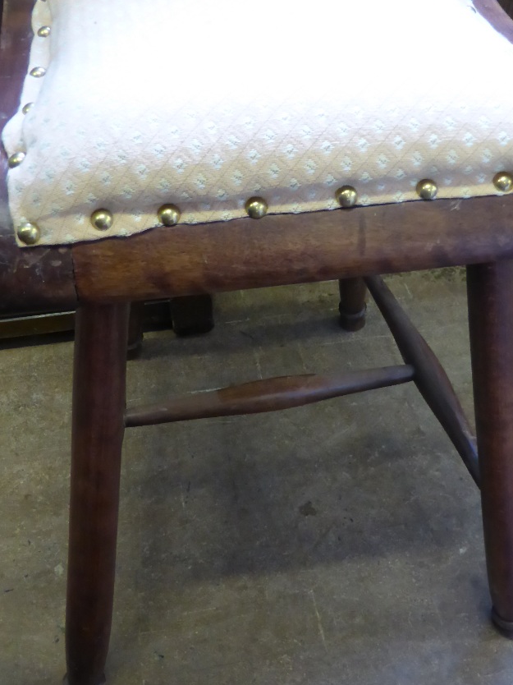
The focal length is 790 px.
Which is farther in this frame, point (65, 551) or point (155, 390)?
point (155, 390)

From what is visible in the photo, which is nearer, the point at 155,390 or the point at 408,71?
the point at 408,71

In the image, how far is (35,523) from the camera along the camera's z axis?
2.98 ft

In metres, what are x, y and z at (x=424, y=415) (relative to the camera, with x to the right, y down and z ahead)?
(0.22, 0.09, 1.01)

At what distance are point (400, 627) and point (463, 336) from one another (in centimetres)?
46

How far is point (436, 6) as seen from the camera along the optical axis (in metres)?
0.53

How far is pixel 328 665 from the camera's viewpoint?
0.78 m

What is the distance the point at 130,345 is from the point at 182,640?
1.35 ft

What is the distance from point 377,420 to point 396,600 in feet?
0.81

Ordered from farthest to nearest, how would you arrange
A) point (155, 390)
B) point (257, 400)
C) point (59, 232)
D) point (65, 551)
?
point (155, 390)
point (65, 551)
point (257, 400)
point (59, 232)

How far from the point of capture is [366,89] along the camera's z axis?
46 cm

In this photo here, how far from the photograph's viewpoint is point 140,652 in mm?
797

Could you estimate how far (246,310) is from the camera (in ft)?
3.82

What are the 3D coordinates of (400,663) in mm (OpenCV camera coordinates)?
(143, 316, 778)

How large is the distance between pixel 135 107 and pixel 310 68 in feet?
0.35

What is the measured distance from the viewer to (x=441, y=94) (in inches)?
18.3

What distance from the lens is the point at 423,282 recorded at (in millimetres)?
1202

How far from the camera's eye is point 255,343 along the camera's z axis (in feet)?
3.64

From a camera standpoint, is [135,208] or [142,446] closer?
[135,208]

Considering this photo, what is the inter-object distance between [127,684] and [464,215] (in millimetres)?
562

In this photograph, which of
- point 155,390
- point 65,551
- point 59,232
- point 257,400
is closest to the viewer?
point 59,232

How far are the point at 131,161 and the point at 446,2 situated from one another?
264 millimetres

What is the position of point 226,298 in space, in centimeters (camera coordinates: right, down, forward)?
(-5, -7, 119)
